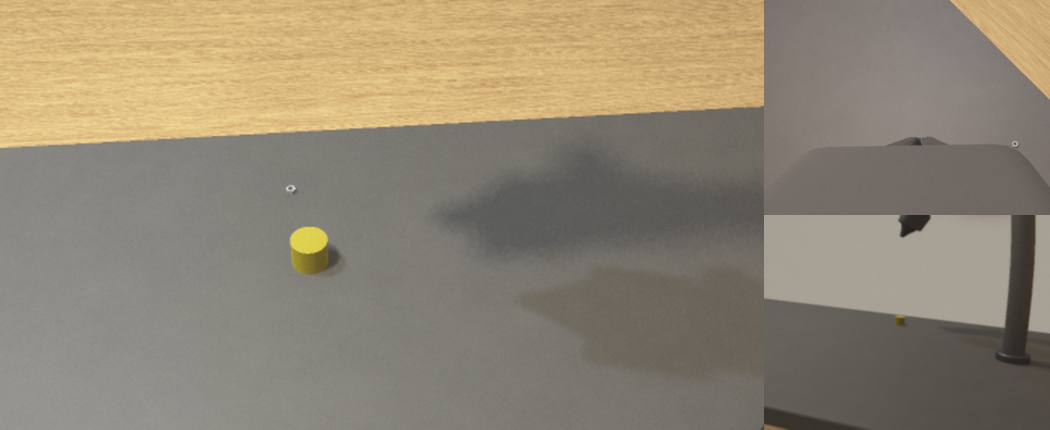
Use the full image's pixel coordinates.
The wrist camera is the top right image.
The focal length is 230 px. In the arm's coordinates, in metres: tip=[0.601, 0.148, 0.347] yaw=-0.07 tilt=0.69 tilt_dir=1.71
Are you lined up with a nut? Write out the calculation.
Nut: pixel (1015, 142)
Spot straight below the gripper: (961, 183)
Gap right in the picture ≈ 0.109 m
Gap up in the picture ≈ 0.071 m
Picture right, in the arm's axes = (cos(yaw), sin(yaw)) = (cos(-0.07), sin(-0.07)) = (0.998, -0.070)
Picture up, in the arm's axes = (-sin(yaw), cos(yaw)) = (0.070, 0.998)
Move = gap right × picture right + gap up × picture up = 0.109 × (0.998, -0.070) + 0.071 × (0.070, 0.998) = (0.114, 0.063) m
Target = tip + move = (0.601, 0.148) + (0.114, 0.063) = (0.715, 0.211) m
Distance to move = √(0.114² + 0.063²) = 0.130 m
Lined up (within 0.02 m)? 0.130 ≥ 0.02, so no
